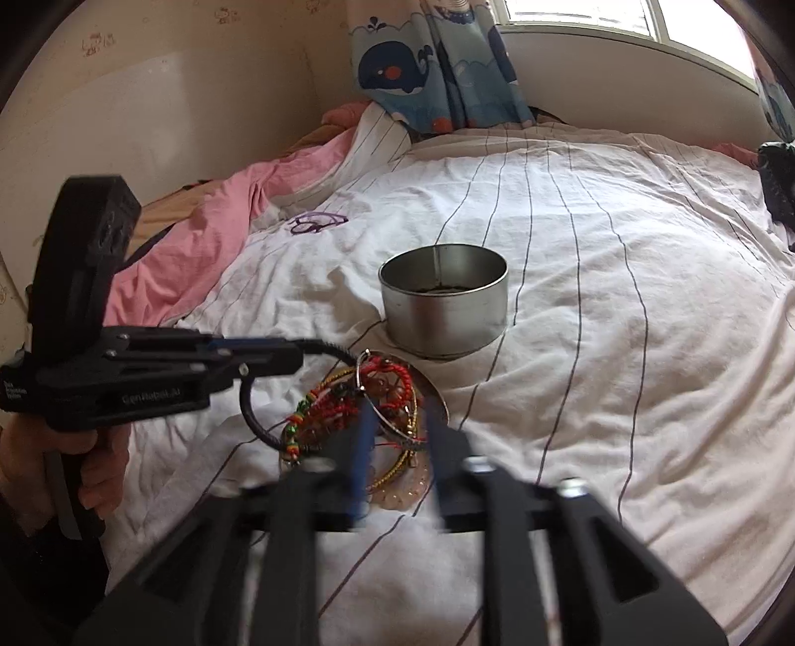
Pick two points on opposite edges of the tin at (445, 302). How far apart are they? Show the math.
Physical span ~ 8.9 cm
Endpoints: (384, 311), (508, 293)
Apparent span = sqrt((508 - 384)**2 + (311 - 293)**2) = 125 px
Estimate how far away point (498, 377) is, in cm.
18.2
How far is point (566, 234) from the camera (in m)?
0.298
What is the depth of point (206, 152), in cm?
69.2
